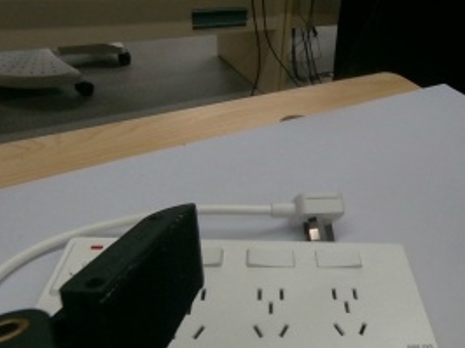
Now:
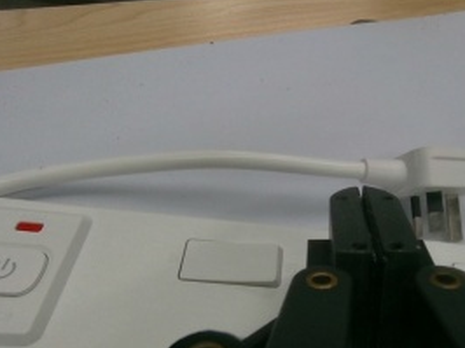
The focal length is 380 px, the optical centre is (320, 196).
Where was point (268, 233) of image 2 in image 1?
[216, 243]
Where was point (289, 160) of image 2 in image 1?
[228, 207]
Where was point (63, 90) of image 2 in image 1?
[95, 182]
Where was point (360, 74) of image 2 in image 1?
[282, 154]
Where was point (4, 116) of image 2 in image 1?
[63, 199]
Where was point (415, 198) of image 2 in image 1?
[304, 223]
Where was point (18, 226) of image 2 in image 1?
[91, 247]
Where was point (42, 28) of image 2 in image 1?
[73, 144]
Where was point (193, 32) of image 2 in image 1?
[172, 136]
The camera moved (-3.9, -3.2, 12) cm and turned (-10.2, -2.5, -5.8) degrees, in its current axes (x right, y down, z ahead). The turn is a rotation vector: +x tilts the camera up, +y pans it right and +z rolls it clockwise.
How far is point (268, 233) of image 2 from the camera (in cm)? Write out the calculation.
In image 1: (216, 243)
Lens distortion: small
Corrected for the turn = (216, 243) rotated by (10.2, 2.5, 5.8) degrees = (233, 165)
Disparity in y = 165 - 233 = -68 px
Pixels from centre = 165 - 196 = -31 px
Depth = (focal length * move down - pixels from centre * move ahead) / disparity = (380 * (-3.2) - (-31) * 12) / (-68) = (-1216 - (-372)) / (-68) = -844 / (-68) = 12.4 cm
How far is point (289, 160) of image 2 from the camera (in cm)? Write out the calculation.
In image 1: (228, 207)
Lens distortion: small
Corrected for the turn = (228, 207) rotated by (10.2, 2.5, 5.8) degrees = (247, 131)
Disparity in x = 247 - 289 = -42 px
Pixels from centre = 247 - 320 = -73 px
Depth = (focal length * move right - pixels from centre * move ahead) / disparity = (380 * (-3.9) - (-73) * 12) / (-42) = (-1482 - (-876)) / (-42) = -606 / (-42) = 14.4 cm
